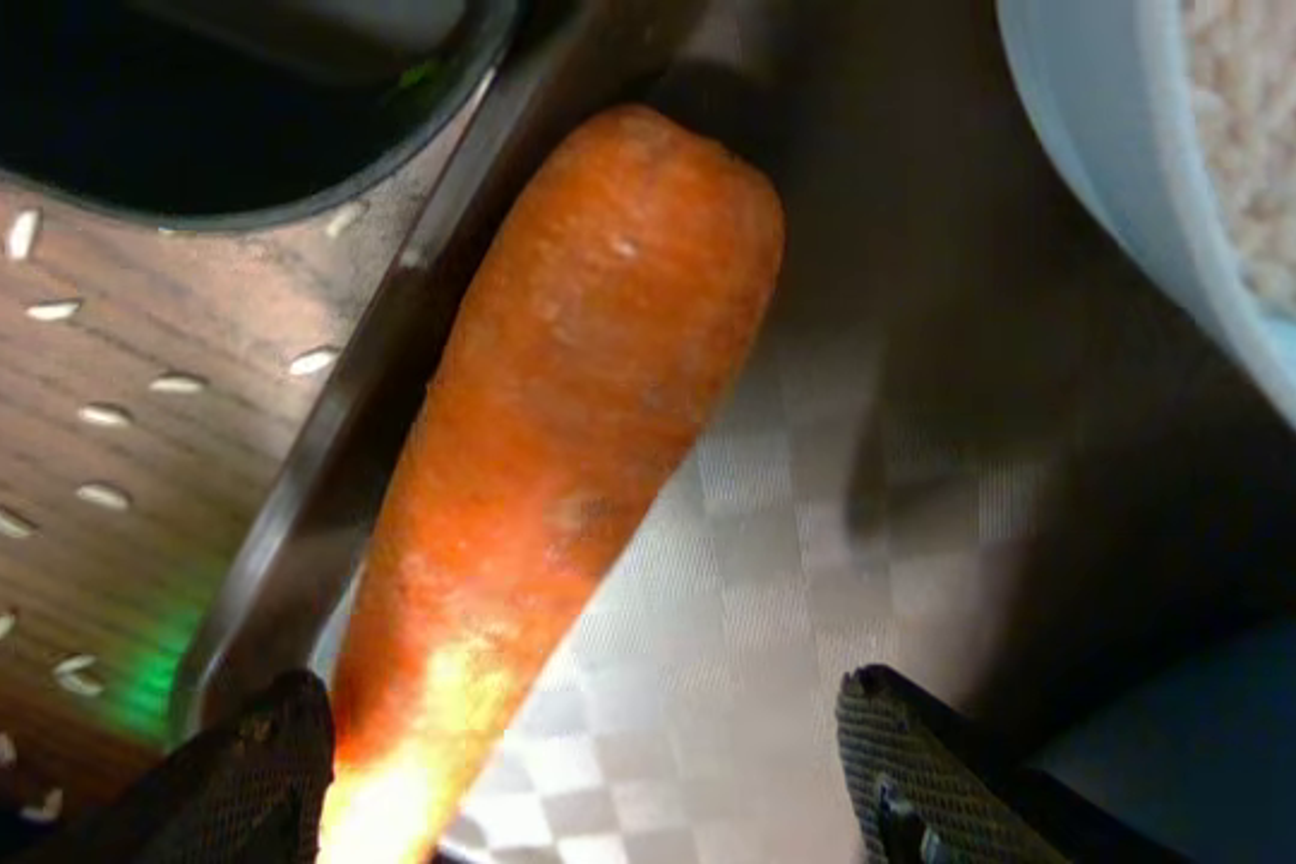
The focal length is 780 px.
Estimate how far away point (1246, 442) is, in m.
0.103
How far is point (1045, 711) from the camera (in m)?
0.124
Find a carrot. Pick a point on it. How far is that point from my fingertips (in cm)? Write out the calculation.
Where the fingertips would meet: at (579, 709), depth ≈ 9.5 cm
Carrot: at (582, 433), depth ≈ 7.6 cm
Ahead = object depth - fingertip depth = 7.6 - 9.5 = -1.9 cm
Right of the fingertips ≈ 0.0 cm
Down from the fingertips ≈ -3.4 cm
Total distance = sqrt(ahead^2 + right^2 + down^2) = sqrt((-1.9)^2 + 0.0^2 + (-3.4)^2) = 3.9 cm
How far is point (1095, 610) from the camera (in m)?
0.115
